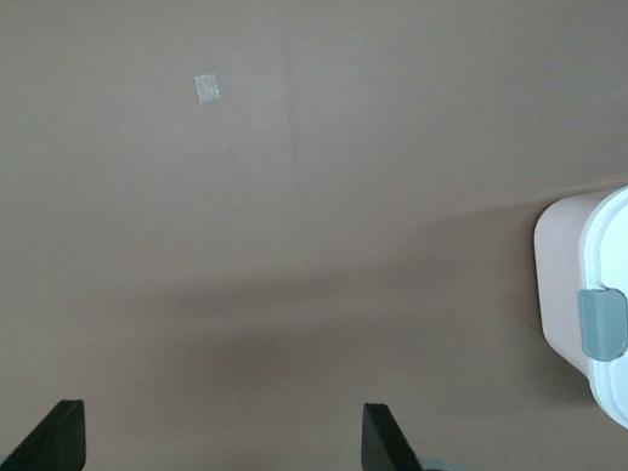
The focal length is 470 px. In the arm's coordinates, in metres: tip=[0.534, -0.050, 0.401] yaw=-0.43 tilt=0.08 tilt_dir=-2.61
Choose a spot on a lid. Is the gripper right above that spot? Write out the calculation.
Lid: at (609, 300)
Where the gripper would land: (262, 235)
Offset right in the picture ~ 0.308 m
Offset up in the picture ~ -0.037 m
Picture right, in the arm's axes = (cos(yaw), sin(yaw)) = (cos(-0.43), sin(-0.43)) = (0.909, -0.417)
Picture up, in the arm's axes = (-sin(yaw), cos(yaw)) = (0.417, 0.909)
Move = offset right * picture right + offset up * picture up = 0.308 * (0.909, -0.417) + (-0.037) * (0.417, 0.909) = (0.265, -0.162) m
New position = tip + move = (0.534, -0.050) + (0.265, -0.162) = (0.799, -0.212) m
Length of the move = sqrt(0.265**2 + (-0.162)**2) = 0.311 m
Lined up (within 0.02 m)? 0.311 >= 0.02, so no
